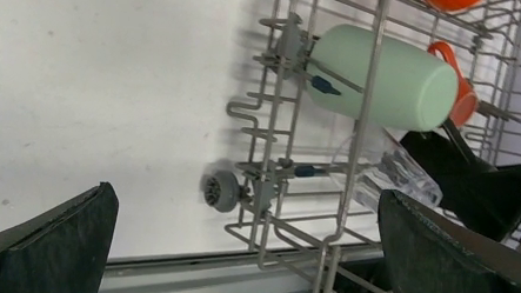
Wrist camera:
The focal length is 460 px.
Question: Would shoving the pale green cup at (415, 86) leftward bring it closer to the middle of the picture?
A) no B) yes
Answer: B

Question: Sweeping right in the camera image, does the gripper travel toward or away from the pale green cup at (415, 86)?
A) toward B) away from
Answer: A

